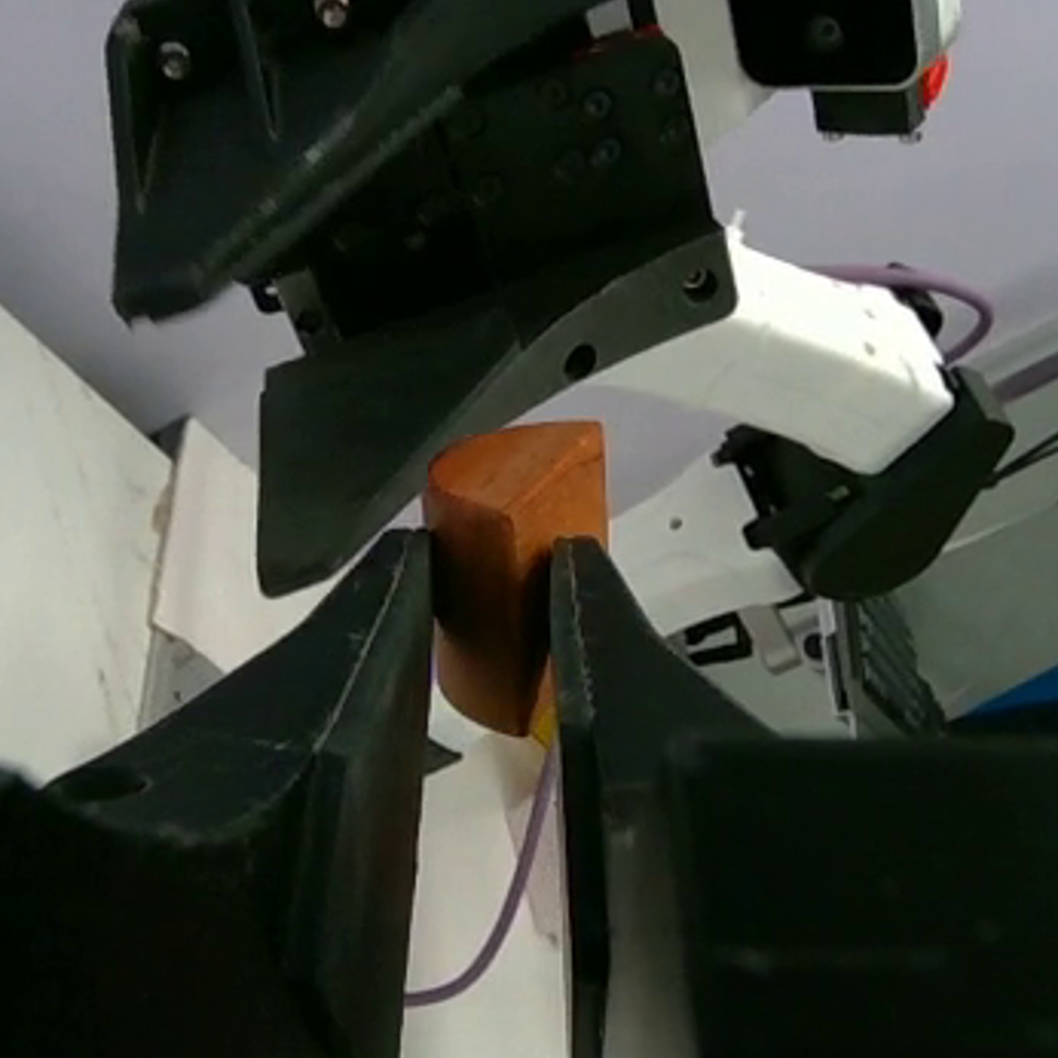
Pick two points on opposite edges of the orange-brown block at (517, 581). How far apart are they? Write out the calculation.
Actual size ≈ 4.1 cm
Edges: (511, 430), (525, 736)
Size in pixels = sqrt((525 - 511)^2 + (736 - 430)^2) = 306 px
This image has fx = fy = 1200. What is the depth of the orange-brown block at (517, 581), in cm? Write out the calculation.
Depth = focal length * actual size / size in pixels = 1200 * 4.1 / 306 = 16.1 cm
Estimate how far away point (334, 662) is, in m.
0.103
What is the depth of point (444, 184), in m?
0.265
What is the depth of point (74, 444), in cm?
75.1
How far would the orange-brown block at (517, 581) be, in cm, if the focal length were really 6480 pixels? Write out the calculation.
Depth = focal length * actual size / size in pixels = 6480 * 4.1 / 306 = 86.8 cm
